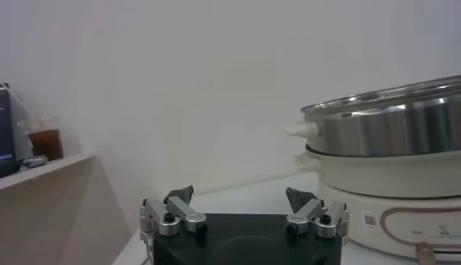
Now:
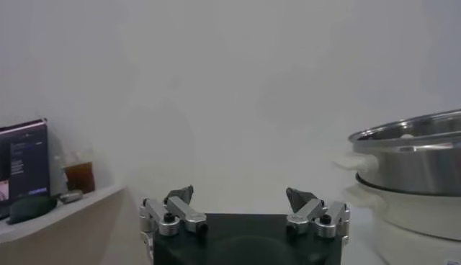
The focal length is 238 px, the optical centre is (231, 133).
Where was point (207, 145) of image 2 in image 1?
[176, 116]
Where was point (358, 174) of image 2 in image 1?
[307, 143]
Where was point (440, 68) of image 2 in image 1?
[402, 48]
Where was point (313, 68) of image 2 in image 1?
[283, 42]
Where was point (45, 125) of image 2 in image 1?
[6, 91]
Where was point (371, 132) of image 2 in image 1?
[323, 105]
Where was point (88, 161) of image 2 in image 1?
[54, 128]
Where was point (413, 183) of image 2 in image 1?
[347, 147]
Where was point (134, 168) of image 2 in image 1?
[103, 137]
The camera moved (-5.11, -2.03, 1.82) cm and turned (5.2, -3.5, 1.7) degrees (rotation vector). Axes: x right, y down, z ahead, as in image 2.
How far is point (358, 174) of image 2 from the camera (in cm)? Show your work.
Same point in image 1: (307, 143)
Lens distortion: small
Corrected for the turn = (307, 143) rotated by (-5.2, 3.5, -1.7) degrees = (325, 163)
Disparity in x = 325 - 358 = -33 px
Pixels from centre = 325 - 231 = 94 px
Depth = (focal length * move right - pixels from centre * move ahead) / disparity = (238 * (-5.11) - 94 * 1.82) / (-33) = (-1216.18 - 171.08) / (-33) = -1387.26 / (-33) = 42.0 cm
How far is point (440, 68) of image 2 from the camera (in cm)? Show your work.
Same point in image 1: (402, 48)
Lens distortion: small
Corrected for the turn = (402, 48) rotated by (-5.2, 3.5, -1.7) degrees = (417, 63)
Disparity in x = 417 - 440 = -23 px
Pixels from centre = 417 - 231 = 186 px
Depth = (focal length * move right - pixels from centre * move ahead) / disparity = (238 * (-5.11) - 186 * 1.82) / (-23) = (-1216.18 - 338.52) / (-23) = -1554.7 / (-23) = 67.6 cm
